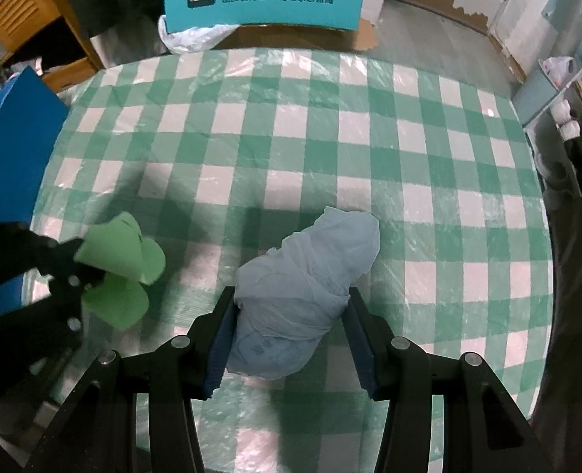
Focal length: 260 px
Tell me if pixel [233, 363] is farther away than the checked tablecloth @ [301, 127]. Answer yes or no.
no
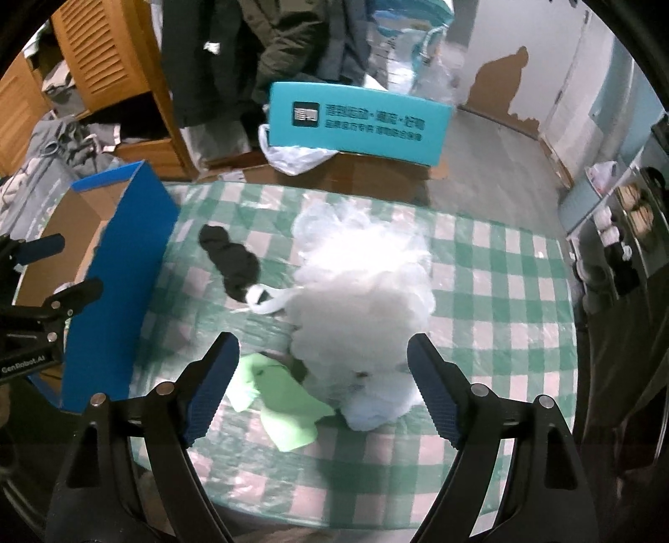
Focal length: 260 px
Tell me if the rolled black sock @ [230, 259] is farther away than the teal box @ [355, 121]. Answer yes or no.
no
